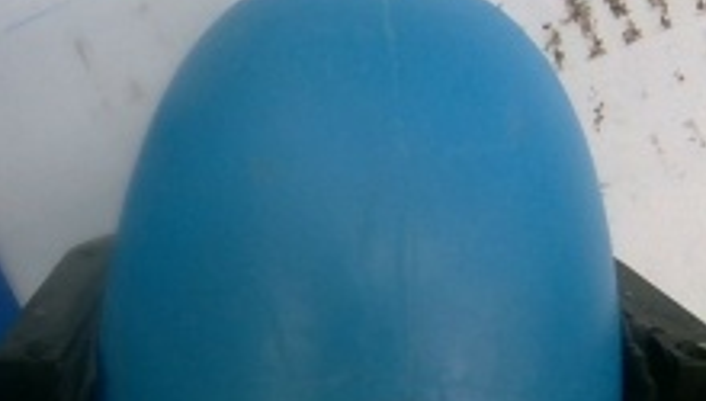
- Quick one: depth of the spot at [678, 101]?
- Looking through the camera, the spot at [678, 101] is about 23.7 cm away.
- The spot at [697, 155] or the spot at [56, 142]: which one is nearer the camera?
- When the spot at [697, 155] and the spot at [56, 142] are compared by distance to the camera, the closer is the spot at [56, 142].
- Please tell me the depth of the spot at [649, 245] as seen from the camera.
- As far as I can tell, the spot at [649, 245] is 24.8 cm from the camera.
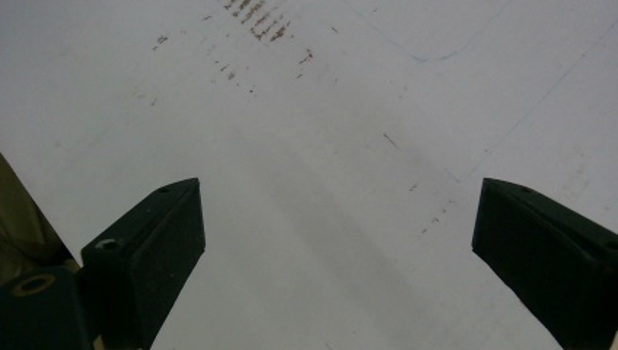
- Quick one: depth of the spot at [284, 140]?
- Looking through the camera, the spot at [284, 140] is about 24.9 cm away.
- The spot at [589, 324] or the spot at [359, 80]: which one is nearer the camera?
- When the spot at [589, 324] and the spot at [359, 80] are compared by distance to the camera, the closer is the spot at [589, 324].
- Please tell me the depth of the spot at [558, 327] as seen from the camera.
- As far as I can tell, the spot at [558, 327] is 7.0 cm from the camera.
